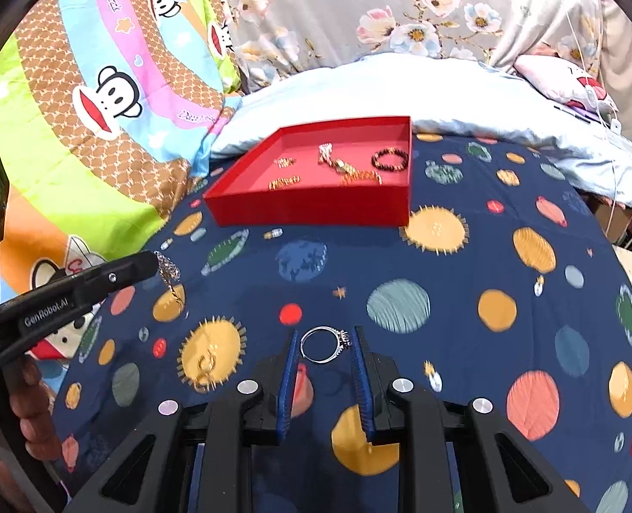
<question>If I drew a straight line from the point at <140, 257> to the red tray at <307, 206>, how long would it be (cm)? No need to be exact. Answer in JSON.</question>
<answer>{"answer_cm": 17}</answer>
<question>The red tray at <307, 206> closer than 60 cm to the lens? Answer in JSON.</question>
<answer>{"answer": true}</answer>
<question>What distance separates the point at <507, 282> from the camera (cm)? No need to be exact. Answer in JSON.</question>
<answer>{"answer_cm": 18}</answer>
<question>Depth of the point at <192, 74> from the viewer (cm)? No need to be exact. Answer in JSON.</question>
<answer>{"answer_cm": 62}</answer>
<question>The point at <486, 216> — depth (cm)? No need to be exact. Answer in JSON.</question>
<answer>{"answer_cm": 24}</answer>
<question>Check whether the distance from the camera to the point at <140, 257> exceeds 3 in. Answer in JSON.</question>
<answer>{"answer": true}</answer>
